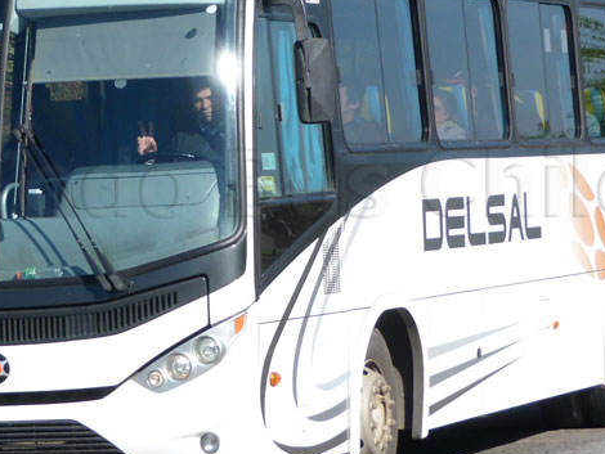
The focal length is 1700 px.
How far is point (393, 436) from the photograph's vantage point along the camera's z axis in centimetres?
1019

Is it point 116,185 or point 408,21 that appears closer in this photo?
point 116,185

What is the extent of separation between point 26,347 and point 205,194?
1.18 meters

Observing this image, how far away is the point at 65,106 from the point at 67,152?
0.82 ft

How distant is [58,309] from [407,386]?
279 cm

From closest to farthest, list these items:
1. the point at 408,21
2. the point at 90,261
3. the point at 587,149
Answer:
the point at 90,261 < the point at 408,21 < the point at 587,149

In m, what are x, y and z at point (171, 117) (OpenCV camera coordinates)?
(-0.67, -0.56, 8.65)

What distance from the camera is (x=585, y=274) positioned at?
12978mm

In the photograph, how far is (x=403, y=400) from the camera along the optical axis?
1042cm

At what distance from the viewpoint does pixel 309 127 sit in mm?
9384

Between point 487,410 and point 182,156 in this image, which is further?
point 487,410

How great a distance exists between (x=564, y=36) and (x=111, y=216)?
5.62 metres

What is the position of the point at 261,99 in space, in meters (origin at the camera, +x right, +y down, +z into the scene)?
(-0.21, -0.66, 8.85)

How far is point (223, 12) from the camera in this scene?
8736mm

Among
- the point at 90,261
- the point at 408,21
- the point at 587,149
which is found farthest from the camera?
the point at 587,149

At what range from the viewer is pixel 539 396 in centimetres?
1227

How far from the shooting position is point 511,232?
11813 millimetres

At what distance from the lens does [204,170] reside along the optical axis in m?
8.59

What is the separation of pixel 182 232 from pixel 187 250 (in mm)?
101

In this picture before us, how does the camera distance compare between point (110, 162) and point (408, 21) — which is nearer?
point (110, 162)

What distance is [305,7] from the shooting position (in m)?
9.49

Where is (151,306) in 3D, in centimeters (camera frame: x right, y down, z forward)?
(-75, 40, 841)

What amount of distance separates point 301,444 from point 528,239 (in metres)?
3.63
